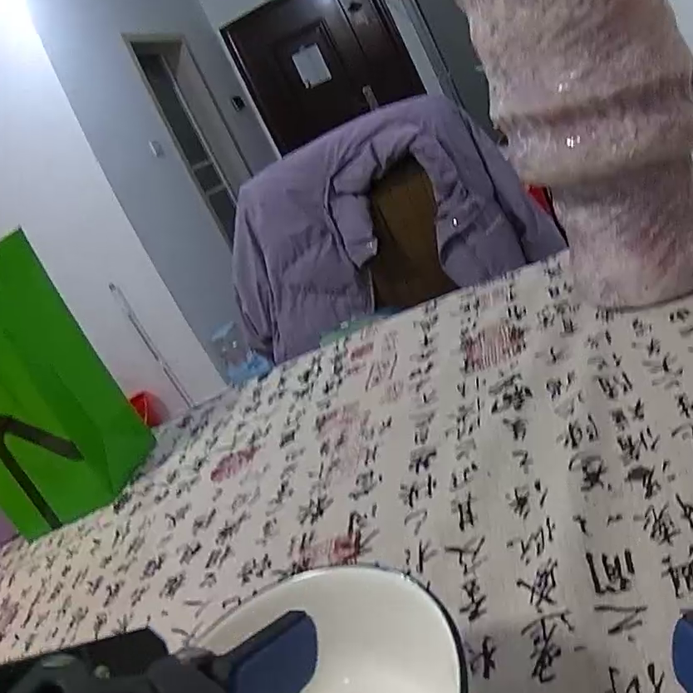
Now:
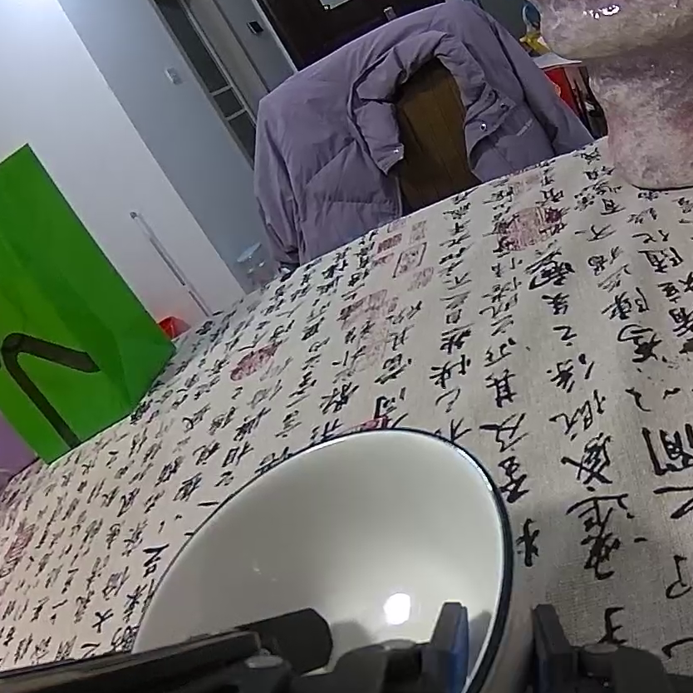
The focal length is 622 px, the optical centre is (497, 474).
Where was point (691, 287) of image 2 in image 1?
[639, 415]
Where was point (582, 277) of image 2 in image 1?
[539, 402]
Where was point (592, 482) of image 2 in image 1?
[541, 604]
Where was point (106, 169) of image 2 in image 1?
[87, 237]
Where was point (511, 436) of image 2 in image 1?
[473, 559]
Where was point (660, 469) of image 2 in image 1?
[600, 590]
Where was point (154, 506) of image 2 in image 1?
[140, 600]
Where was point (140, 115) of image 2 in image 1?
[123, 185]
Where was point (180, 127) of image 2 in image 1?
[161, 200]
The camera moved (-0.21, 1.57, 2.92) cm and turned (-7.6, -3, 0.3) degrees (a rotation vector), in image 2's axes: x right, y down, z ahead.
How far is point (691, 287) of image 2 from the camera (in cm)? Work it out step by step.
In image 1: (639, 415)
Lens distortion: too large to triangulate
Depth by eye: about 26.2 cm
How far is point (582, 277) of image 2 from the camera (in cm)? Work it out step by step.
In image 1: (539, 402)
Lens distortion: too large to triangulate
Depth by eye: about 30.7 cm
